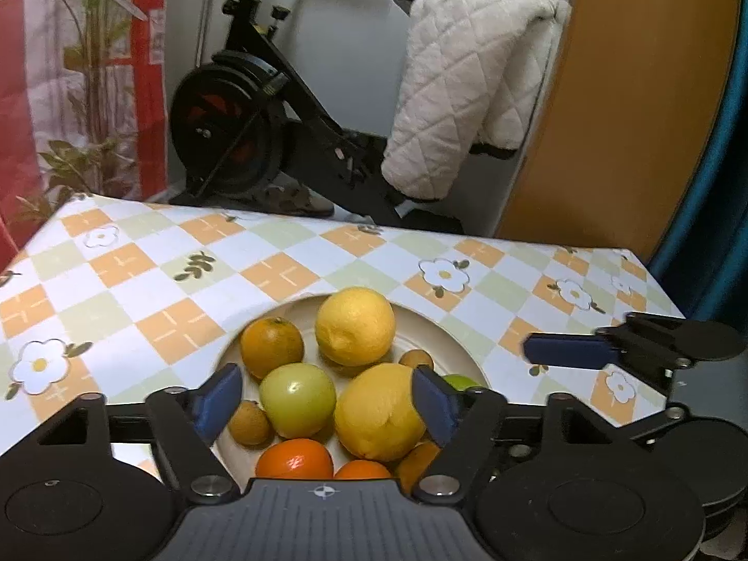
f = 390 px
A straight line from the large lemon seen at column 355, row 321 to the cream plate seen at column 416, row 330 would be 73 millimetres long.
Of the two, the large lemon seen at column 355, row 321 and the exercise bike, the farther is the exercise bike.
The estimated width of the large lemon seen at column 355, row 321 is 55 millimetres.
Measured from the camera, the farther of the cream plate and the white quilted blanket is the white quilted blanket.
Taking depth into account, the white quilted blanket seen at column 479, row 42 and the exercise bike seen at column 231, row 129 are 781 millimetres apart.
